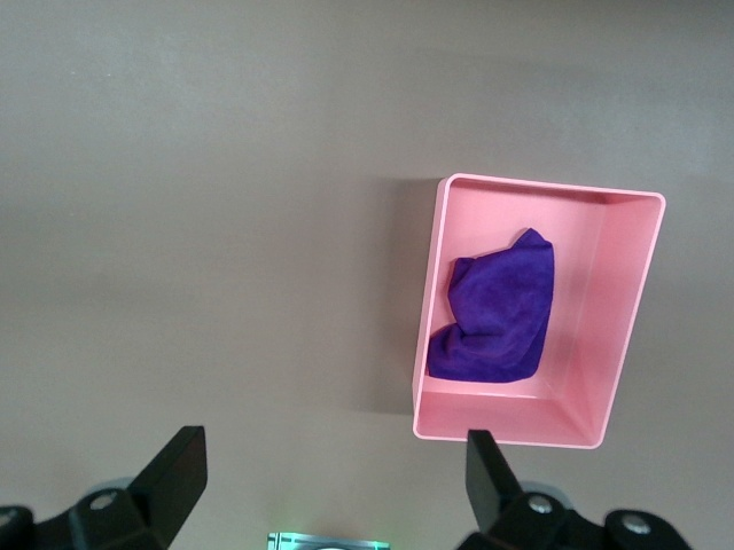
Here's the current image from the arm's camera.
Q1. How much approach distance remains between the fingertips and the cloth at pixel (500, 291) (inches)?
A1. 16.1 inches.

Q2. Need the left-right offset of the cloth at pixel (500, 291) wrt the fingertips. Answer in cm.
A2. 18.3 centimeters right.

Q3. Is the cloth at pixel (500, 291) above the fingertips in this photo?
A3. Yes.

